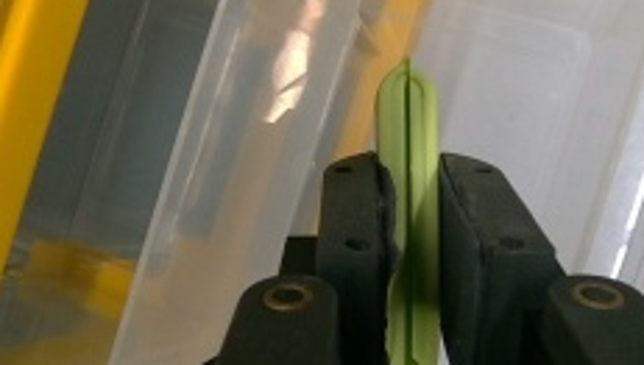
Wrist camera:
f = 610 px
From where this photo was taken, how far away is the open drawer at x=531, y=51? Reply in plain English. The open drawer at x=531, y=51 sits about 281 mm away.
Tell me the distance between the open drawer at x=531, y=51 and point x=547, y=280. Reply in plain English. Straight line: 227 mm.
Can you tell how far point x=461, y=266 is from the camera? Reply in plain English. About 87 mm.
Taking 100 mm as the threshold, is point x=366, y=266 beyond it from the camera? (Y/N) N
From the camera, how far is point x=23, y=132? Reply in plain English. 96 mm from the camera.
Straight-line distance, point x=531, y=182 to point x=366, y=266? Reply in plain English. I'd say 215 mm.
